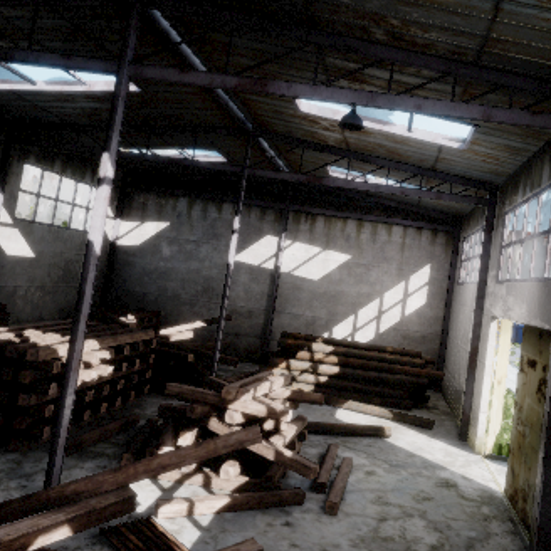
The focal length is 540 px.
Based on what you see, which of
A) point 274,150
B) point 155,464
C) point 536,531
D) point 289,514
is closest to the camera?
point 155,464

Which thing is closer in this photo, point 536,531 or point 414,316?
point 536,531

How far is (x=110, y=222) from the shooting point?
86.2ft

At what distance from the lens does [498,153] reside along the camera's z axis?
12644 millimetres

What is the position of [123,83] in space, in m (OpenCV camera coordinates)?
(-2.52, -3.31, 9.54)

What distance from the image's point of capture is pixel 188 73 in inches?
367

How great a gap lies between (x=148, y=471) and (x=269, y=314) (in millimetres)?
18595

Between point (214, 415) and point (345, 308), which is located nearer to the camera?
point (214, 415)

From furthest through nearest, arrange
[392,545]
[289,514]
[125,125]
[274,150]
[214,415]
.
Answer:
[274,150] → [125,125] → [214,415] → [289,514] → [392,545]

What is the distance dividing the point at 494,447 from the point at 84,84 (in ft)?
49.4

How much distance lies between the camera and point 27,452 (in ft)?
39.2

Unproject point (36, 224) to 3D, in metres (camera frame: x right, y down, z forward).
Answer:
(-8.52, -1.97, 21.29)

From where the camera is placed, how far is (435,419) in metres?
18.3

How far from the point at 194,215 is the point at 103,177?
16.6 m

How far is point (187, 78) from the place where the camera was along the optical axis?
932 cm

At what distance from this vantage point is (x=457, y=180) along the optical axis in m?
16.0

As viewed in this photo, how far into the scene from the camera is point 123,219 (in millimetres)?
26701

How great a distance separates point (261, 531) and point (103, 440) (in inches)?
206

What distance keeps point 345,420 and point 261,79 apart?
1129 centimetres

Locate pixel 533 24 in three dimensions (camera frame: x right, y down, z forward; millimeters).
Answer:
(3493, -3421, 6653)

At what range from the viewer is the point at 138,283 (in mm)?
26476

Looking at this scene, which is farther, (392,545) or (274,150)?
(274,150)

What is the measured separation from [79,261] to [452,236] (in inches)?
640
